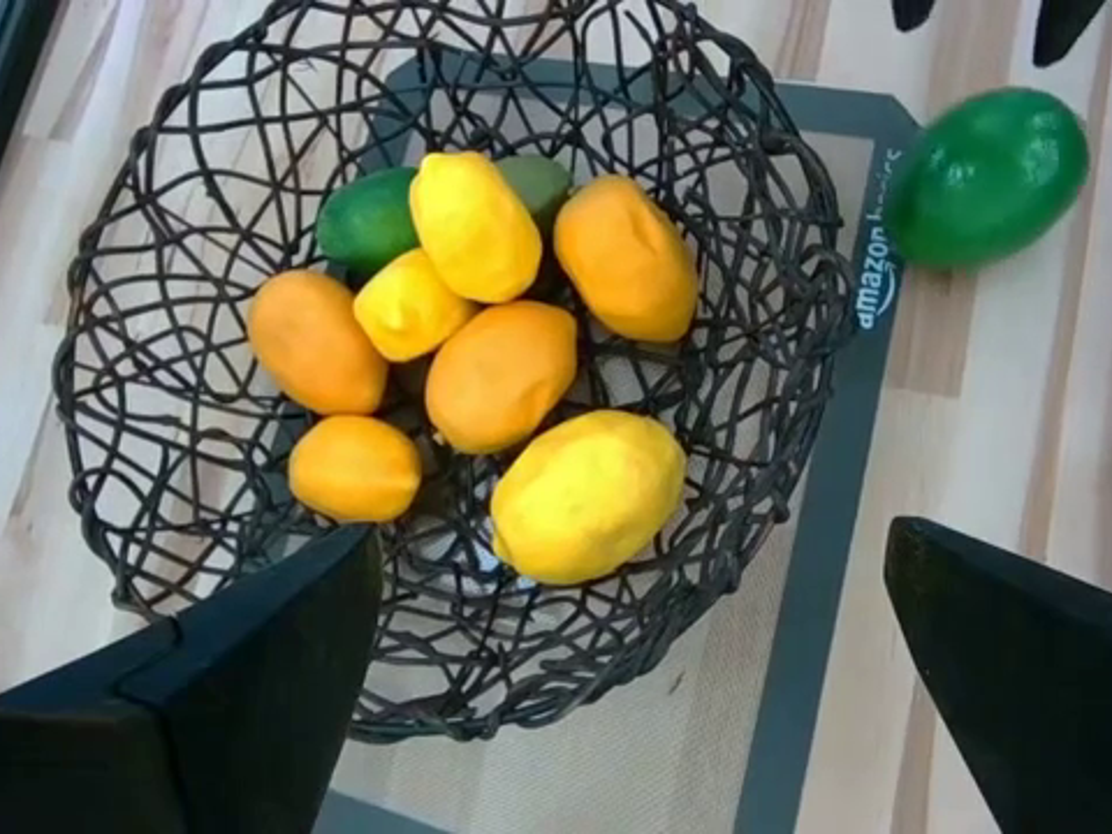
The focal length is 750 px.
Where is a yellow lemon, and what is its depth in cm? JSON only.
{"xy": [473, 221], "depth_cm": 30.2}
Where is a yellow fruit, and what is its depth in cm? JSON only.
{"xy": [587, 499], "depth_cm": 29.1}
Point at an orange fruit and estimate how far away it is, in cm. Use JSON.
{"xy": [318, 357], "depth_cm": 34.2}
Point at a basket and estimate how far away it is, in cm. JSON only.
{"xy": [608, 84], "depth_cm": 40.4}
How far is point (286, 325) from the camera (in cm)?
34.5
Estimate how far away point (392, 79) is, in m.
0.432
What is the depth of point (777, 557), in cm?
34.2
